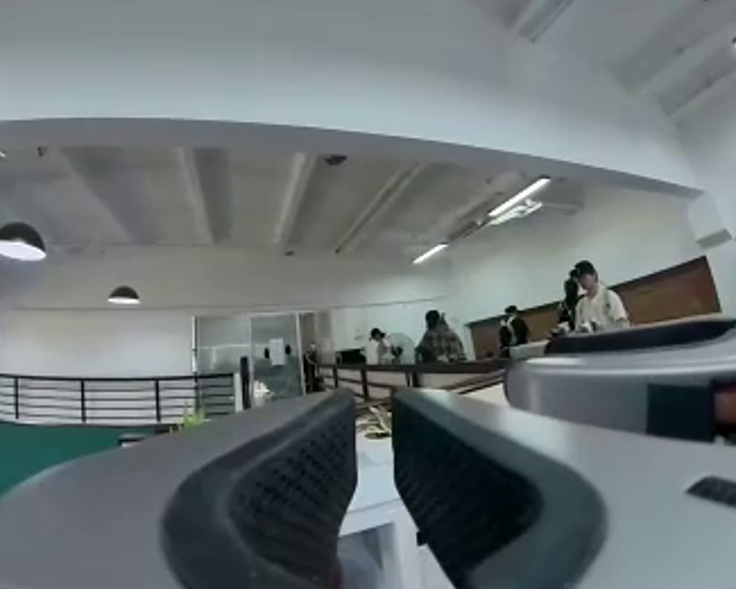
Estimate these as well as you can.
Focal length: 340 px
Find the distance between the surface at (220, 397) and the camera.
The camera is 6.34 m from the surface at (220, 397).
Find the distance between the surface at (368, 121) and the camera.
Roughly 1.50 m from the viewpoint.
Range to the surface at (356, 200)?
Roughly 5.29 m.
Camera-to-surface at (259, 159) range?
I'd say 3.96 m.
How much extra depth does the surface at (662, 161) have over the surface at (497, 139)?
Just about 0.88 m.
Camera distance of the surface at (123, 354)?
Depth: 5.54 m.
